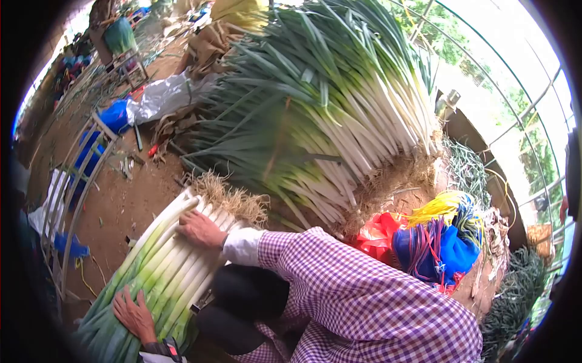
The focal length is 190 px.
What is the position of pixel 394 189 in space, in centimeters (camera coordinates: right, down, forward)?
(59.9, 9.0, 102.5)

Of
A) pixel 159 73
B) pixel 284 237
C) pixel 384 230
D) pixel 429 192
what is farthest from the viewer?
pixel 159 73

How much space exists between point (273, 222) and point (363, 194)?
1.427 feet

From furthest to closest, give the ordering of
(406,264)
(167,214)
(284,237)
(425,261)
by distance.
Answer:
(406,264)
(425,261)
(167,214)
(284,237)

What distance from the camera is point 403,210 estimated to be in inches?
39.93

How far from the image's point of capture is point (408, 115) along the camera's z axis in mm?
587

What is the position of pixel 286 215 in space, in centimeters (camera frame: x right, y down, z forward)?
(-4.8, 19.1, 86.8)

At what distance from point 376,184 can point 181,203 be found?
2.196ft

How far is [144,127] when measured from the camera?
3.363 feet

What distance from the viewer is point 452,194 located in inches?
33.37

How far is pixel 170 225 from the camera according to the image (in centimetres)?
44.3

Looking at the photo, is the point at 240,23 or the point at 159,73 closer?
the point at 240,23

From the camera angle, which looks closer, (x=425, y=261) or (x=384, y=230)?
(x=425, y=261)

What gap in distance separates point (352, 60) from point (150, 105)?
1.404m

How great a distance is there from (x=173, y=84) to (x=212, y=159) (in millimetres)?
635

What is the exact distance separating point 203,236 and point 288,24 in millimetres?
850

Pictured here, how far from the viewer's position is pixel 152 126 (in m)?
1.004

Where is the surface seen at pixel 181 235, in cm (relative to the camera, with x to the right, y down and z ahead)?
(-30.4, 16.1, 40.7)

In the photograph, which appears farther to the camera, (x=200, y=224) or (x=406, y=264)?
(x=406, y=264)

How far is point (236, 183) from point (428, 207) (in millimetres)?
1166

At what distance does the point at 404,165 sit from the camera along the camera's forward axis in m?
0.598

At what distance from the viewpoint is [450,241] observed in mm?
618

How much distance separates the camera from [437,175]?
3.499 feet
